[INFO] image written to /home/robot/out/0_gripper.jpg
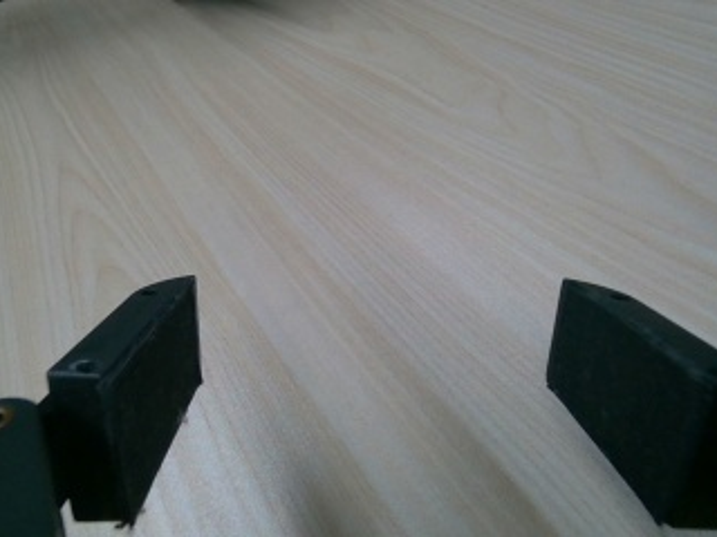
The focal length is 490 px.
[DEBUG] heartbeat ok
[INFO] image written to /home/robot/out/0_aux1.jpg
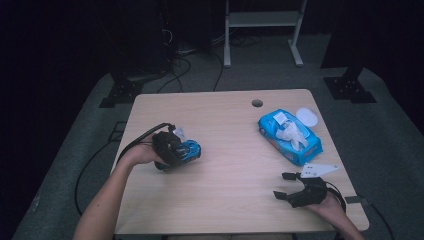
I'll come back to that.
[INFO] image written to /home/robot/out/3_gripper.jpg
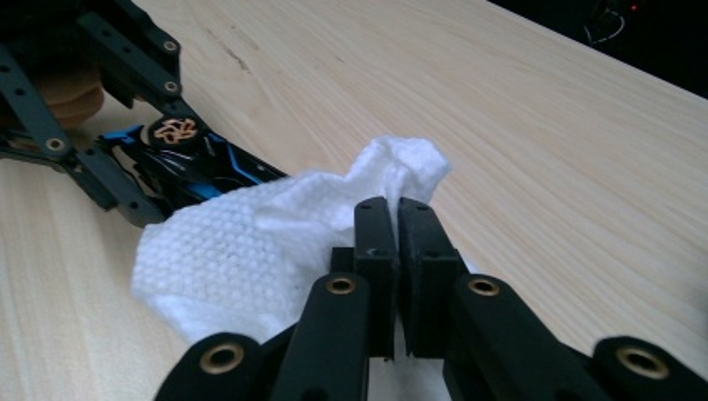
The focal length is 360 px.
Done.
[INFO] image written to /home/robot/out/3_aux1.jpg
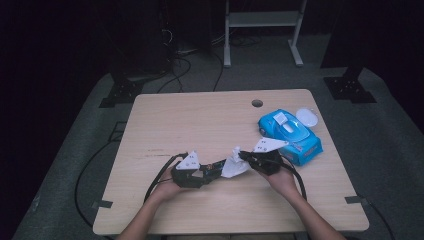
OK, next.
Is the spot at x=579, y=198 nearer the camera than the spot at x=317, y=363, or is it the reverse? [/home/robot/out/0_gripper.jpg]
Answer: the spot at x=317, y=363
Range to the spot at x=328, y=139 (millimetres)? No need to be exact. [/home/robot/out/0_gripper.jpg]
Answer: about 215mm
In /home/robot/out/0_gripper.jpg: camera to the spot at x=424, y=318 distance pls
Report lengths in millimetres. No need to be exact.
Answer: about 149mm
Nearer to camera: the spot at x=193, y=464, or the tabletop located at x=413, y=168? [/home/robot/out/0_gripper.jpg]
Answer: the spot at x=193, y=464
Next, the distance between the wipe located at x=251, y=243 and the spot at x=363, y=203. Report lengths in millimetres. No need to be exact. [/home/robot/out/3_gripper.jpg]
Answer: about 36mm
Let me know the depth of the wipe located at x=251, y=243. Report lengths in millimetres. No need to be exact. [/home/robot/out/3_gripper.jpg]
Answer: about 107mm
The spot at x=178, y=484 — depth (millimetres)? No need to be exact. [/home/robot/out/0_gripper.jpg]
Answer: about 125mm
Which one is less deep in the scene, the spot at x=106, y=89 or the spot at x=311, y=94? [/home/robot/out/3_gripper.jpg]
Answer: the spot at x=106, y=89
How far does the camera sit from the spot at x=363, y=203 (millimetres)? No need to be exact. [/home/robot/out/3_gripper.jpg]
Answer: about 98mm
